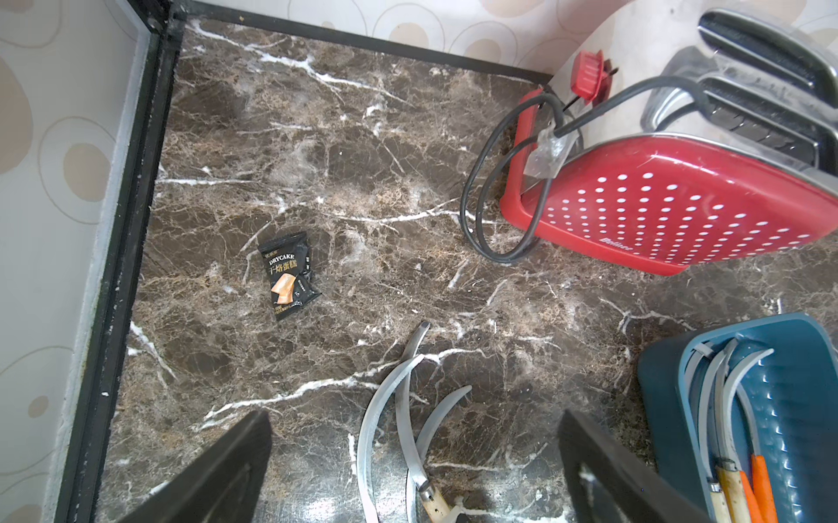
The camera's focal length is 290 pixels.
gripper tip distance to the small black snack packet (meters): 0.261
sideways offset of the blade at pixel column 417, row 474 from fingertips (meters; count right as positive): +0.002
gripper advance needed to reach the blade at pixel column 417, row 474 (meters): 0.124
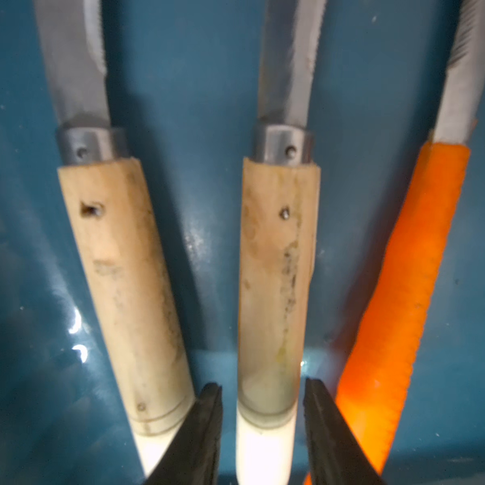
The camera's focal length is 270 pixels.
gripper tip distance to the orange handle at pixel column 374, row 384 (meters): 0.041
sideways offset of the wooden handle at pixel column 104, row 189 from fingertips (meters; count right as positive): -0.042
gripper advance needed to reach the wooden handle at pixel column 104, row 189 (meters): 0.007
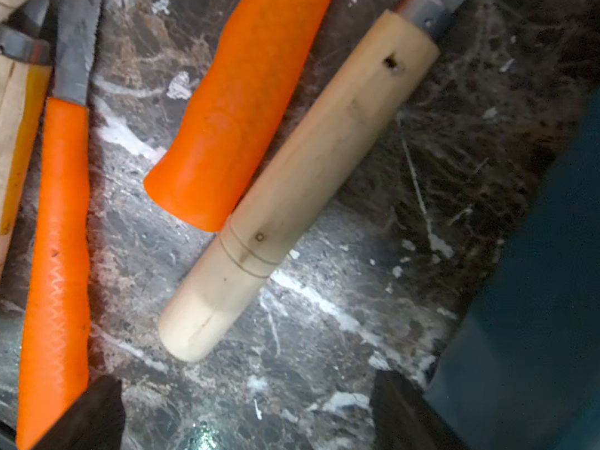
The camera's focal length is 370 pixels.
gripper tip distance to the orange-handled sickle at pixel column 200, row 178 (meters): 0.060
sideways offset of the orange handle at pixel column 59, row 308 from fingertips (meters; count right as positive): -0.077
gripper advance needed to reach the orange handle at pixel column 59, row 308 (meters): 0.049
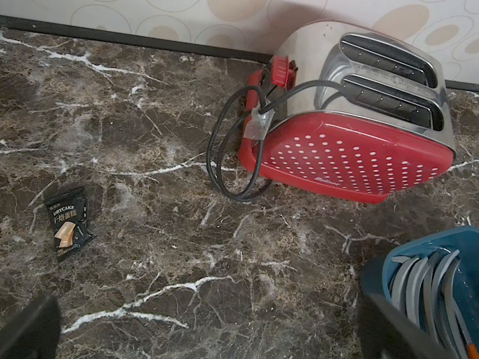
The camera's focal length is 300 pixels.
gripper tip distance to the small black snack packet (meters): 0.364
